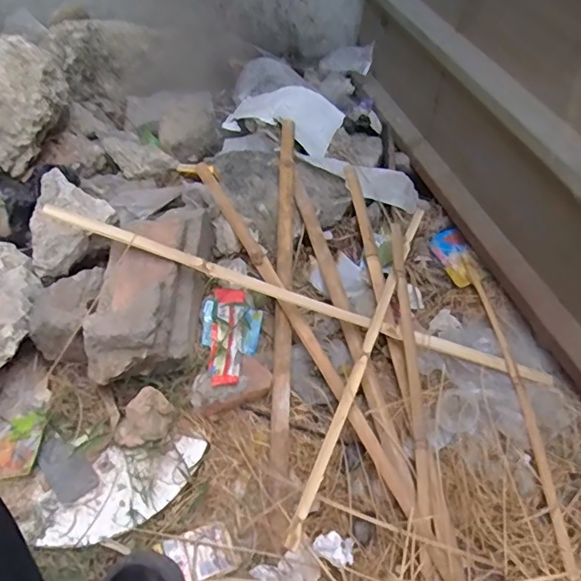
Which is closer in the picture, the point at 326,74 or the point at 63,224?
the point at 63,224

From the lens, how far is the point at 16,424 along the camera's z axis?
0.85 meters

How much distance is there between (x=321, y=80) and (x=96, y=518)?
1227 mm

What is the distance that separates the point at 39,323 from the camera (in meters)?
0.84

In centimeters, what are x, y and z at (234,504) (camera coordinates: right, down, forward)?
(-8.4, 32.5, 79.8)

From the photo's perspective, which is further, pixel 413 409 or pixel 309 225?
pixel 309 225

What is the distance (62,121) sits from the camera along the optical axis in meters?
1.20

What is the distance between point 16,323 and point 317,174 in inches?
26.75

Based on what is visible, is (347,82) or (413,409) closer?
(413,409)

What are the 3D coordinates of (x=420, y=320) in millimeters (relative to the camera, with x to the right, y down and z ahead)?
(256, 59, 1040)

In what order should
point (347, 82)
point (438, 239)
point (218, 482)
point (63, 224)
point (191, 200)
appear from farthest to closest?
1. point (347, 82)
2. point (438, 239)
3. point (191, 200)
4. point (63, 224)
5. point (218, 482)

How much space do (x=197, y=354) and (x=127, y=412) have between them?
0.502 feet

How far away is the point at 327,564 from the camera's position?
743mm

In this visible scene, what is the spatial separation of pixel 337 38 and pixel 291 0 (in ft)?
0.56

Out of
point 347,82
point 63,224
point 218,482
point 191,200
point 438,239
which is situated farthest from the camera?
point 347,82

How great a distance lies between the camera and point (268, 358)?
94.8cm

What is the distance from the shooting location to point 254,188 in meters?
1.14

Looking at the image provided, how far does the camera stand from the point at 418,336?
3.034 feet

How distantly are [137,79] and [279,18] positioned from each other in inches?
16.52

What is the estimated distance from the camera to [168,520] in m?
0.77

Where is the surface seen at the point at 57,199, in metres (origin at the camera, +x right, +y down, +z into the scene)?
(-0.426, -0.166, 0.962)

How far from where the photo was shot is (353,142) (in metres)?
1.28

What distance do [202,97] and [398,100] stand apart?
1.689ft
